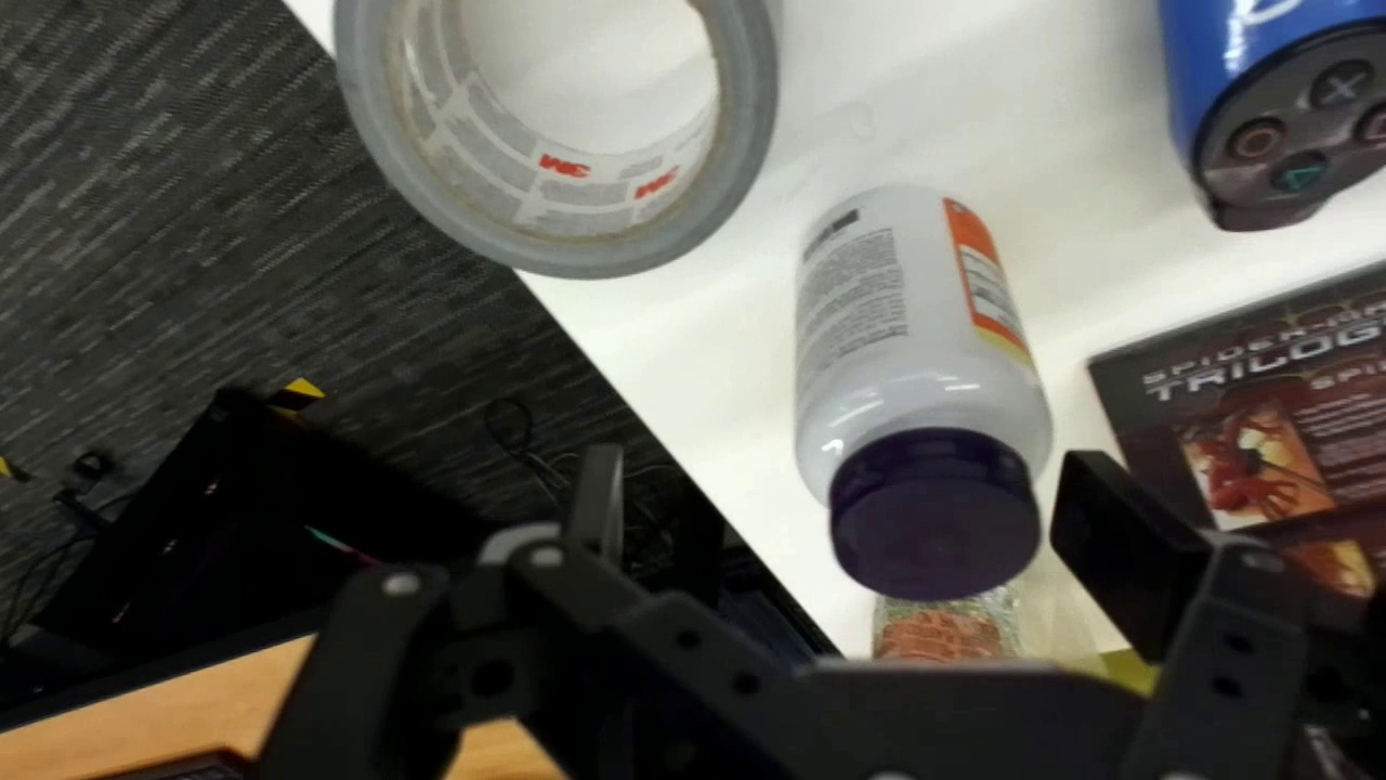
[INFO] true width of the container: 2.2 in
[INFO] the container vs the printed case nearer: the container
[INFO] distance the dark cap at (933, 518) to the container at (915, 315): 1.9 in
[INFO] width of the dark cap: 1.7 in
[INFO] distance camera to the dark cap: 6.8 in
